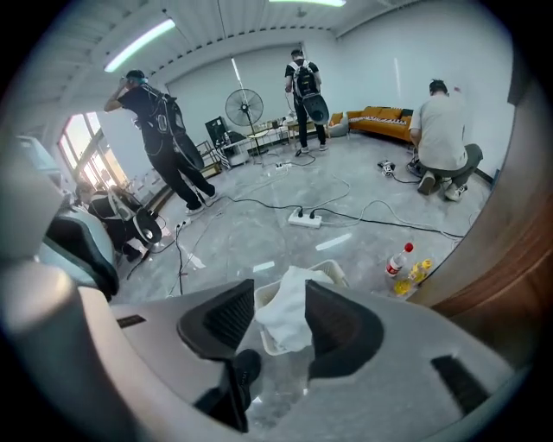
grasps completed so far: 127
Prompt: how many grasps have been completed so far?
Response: 127 grasps have been completed so far.

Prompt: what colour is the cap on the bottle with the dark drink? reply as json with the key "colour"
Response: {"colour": "red"}

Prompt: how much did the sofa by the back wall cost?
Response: can't tell from the photo

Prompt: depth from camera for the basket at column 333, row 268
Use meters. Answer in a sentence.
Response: From the lens, the basket at column 333, row 268 is about 0.51 m away.

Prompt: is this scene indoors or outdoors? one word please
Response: indoors

